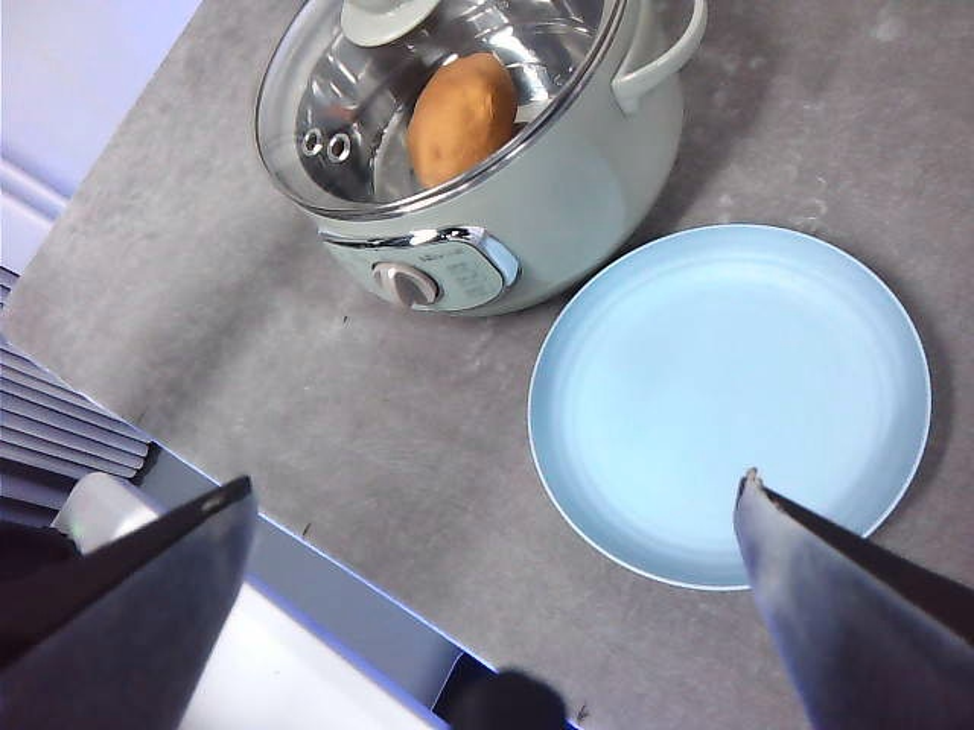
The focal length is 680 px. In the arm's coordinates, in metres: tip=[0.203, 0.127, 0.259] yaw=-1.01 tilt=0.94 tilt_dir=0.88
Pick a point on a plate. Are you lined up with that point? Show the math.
Plate: at (732, 349)
Spot straight below the gripper: (696, 648)
Offset right in the image ≈ 0.042 m
Offset up in the image ≈ 0.151 m
Image right, in the arm's axes = (cos(yaw), sin(yaw)) = (cos(-1.01), sin(-1.01)) = (0.532, -0.847)
Image up, in the arm's axes = (-sin(yaw), cos(yaw)) = (0.847, 0.532)
Move = offset right × image right + offset up × image up = 0.042 × (0.532, -0.847) + 0.151 × (0.847, 0.532) = (0.150, 0.045) m
Goal = tip + move = (0.203, 0.127) + (0.150, 0.045) = (0.353, 0.172) m
Length of the move = √(0.150² + 0.045²) = 0.157 m
Lined up (within 0.02 m)? 0.157 ≥ 0.02, so no
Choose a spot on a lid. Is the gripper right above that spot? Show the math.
Lid: at (337, 102)
Spot straight below the gripper: (696, 648)
Offset right in the image ≈ -0.176 m
Offset up in the image ≈ 0.336 m
Image right, in the arm's axes = (cos(yaw), sin(yaw)) = (cos(-1.01), sin(-1.01)) = (0.532, -0.847)
Image up, in the arm's axes = (-sin(yaw), cos(yaw)) = (0.847, 0.532)
Move = offset right × image right + offset up × image up = -0.176 × (0.532, -0.847) + 0.336 × (0.847, 0.532) = (0.191, 0.328) m
Goal = tip + move = (0.203, 0.127) + (0.191, 0.328) = (0.394, 0.455) m
Length of the move = √(0.191² + 0.328²) = 0.380 m
Lined up (within 0.02 m)? 0.380 ≥ 0.02, so no
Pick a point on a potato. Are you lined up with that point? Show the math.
Potato: at (461, 122)
Spot straight below the gripper: (696, 648)
Offset right in the image ≈ -0.082 m
Offset up in the image ≈ 0.279 m
Image right, in the arm's axes = (cos(yaw), sin(yaw)) = (cos(-1.01), sin(-1.01)) = (0.532, -0.847)
Image up, in the arm's axes = (-sin(yaw), cos(yaw)) = (0.847, 0.532)
Move = offset right × image right + offset up × image up = -0.082 × (0.532, -0.847) + 0.279 × (0.847, 0.532) = (0.193, 0.218) m
Goal = tip + move = (0.203, 0.127) + (0.193, 0.218) = (0.396, 0.345) m
Length of the move = √(0.193² + 0.218²) = 0.291 m
Lined up (within 0.02 m)? 0.291 ≥ 0.02, so no
